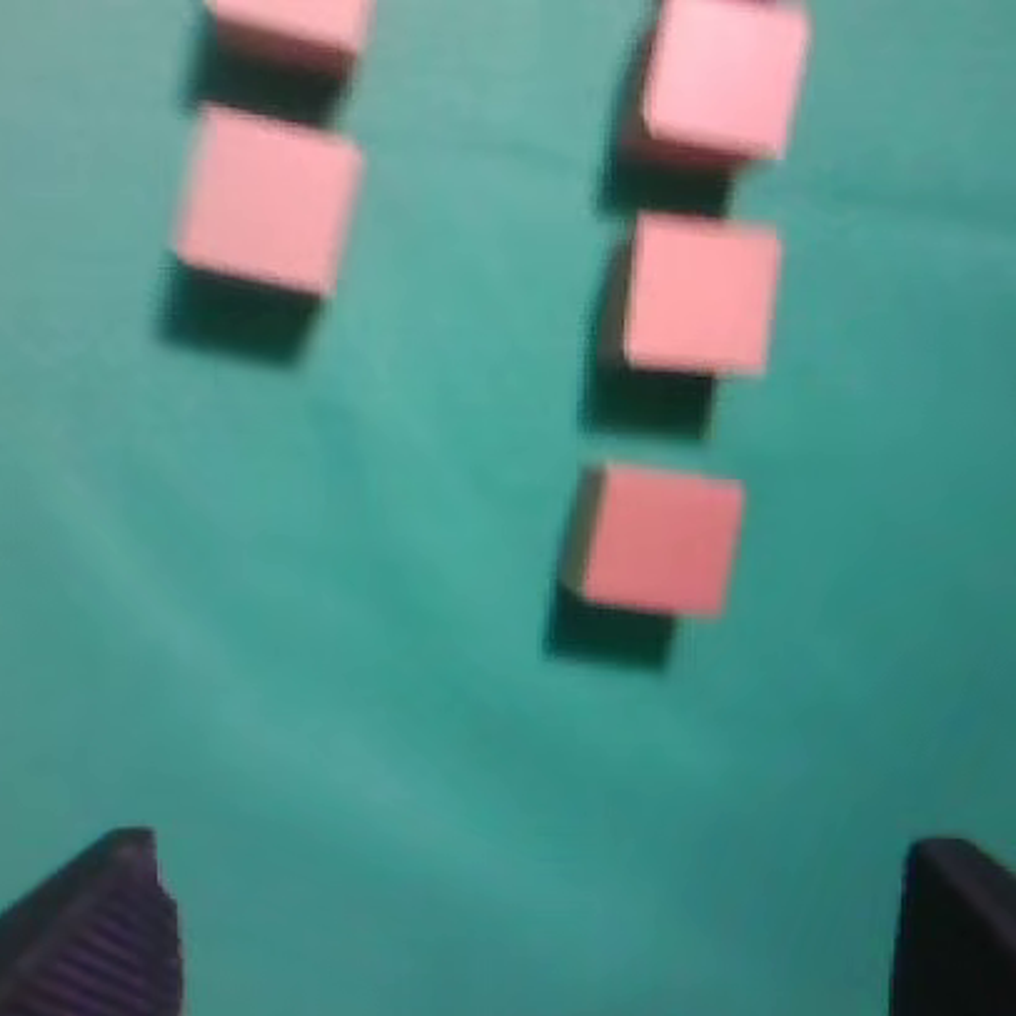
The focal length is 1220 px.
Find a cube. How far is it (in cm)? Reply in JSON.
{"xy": [650, 547], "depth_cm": 25.9}
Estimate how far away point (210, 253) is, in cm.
23.6
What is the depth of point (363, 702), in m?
0.280
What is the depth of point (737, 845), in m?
0.298
